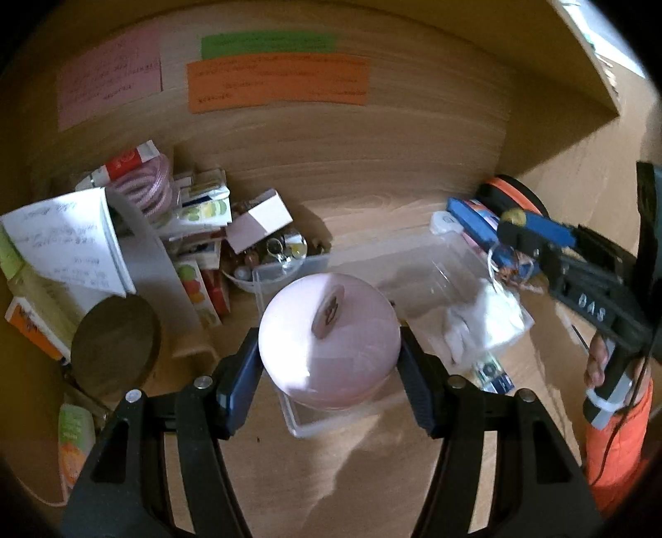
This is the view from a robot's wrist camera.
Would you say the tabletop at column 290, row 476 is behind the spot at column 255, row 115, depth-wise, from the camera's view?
no
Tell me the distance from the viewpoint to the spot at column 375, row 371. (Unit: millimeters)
90
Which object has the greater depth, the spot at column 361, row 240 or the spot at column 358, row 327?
spot at column 361, row 240
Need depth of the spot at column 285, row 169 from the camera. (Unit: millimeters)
293
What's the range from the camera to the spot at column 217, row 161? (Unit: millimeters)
252
